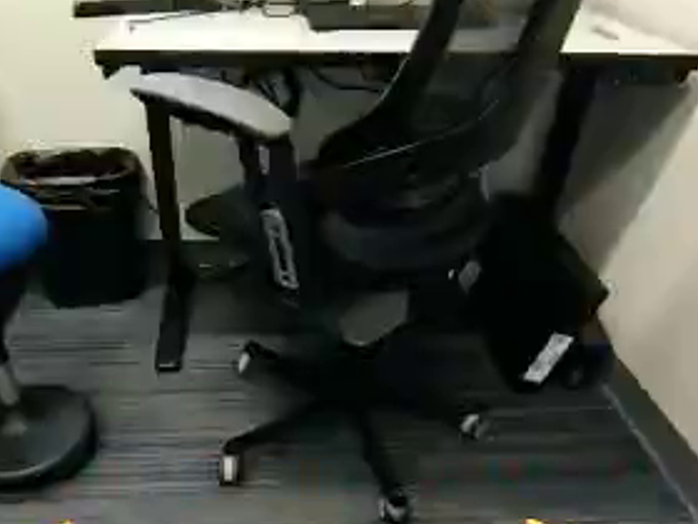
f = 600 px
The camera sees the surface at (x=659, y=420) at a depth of 56.0 inches.
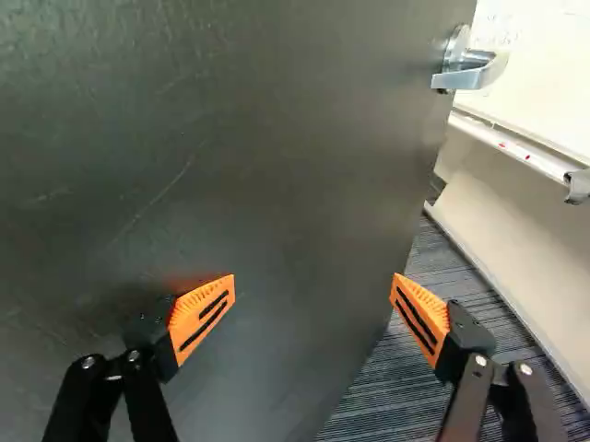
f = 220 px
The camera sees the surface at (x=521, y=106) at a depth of 28.7 inches.
